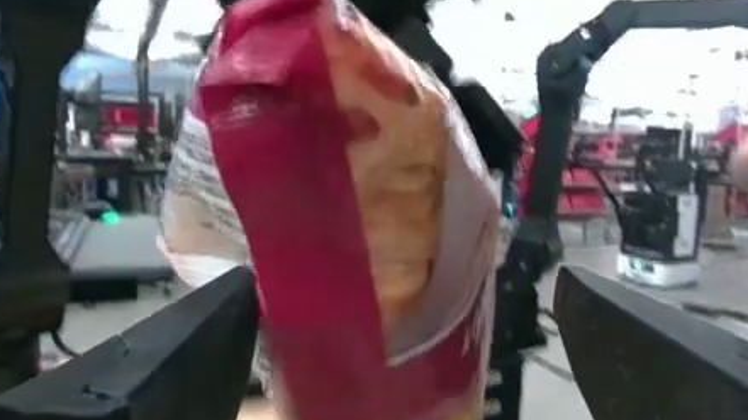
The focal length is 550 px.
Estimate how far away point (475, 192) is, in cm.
9.8
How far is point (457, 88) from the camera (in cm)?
21.9
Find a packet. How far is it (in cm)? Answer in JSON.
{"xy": [341, 222], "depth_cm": 8.8}
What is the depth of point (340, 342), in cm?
9.3
